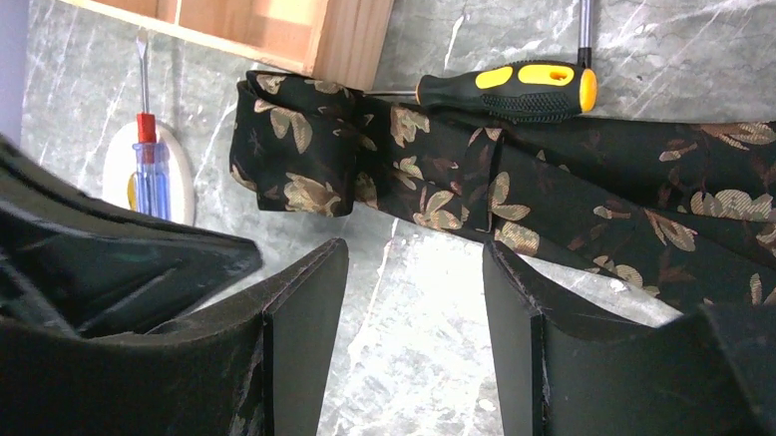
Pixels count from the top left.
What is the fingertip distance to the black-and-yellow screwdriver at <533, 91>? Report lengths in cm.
About 8.3 centimeters

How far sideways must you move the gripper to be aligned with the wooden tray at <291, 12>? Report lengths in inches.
3.2 inches left

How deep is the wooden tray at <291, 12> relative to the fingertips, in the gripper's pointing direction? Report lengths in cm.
About 17.8 centimeters

